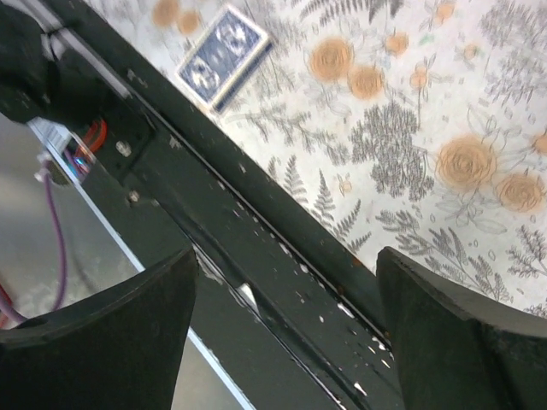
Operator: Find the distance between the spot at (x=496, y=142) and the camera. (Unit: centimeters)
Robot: 26.3 centimeters or so.
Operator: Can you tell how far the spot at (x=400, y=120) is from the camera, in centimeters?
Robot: It's roughly 29.4 centimeters from the lens.
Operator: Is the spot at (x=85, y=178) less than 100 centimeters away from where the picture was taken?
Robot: Yes.
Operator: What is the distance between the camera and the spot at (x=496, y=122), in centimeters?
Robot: Approximately 26.4 centimeters.
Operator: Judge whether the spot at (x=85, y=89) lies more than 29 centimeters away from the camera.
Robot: Yes.
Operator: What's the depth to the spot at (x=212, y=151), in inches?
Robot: Roughly 15.3 inches.
